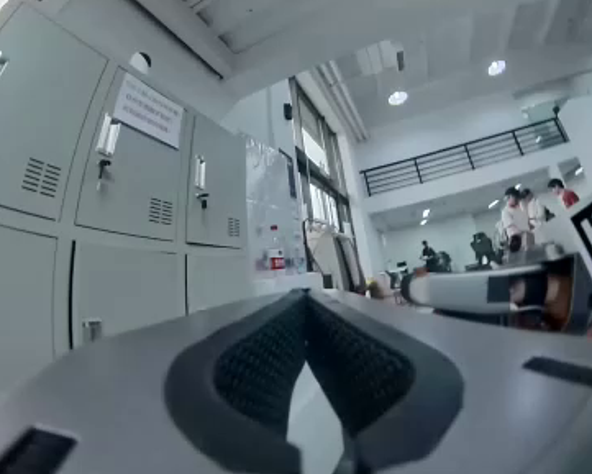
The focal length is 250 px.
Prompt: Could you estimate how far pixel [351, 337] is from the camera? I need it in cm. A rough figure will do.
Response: Looks like 9cm.

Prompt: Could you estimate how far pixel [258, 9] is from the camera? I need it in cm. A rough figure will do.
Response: Looks like 111cm.

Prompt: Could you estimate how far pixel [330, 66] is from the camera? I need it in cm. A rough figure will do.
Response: Looks like 352cm.

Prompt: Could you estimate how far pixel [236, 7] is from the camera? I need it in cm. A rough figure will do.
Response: Looks like 108cm.

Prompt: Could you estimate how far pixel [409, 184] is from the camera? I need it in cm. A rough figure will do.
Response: Looks like 471cm.

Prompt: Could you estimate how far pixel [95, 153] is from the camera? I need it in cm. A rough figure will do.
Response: Looks like 42cm.

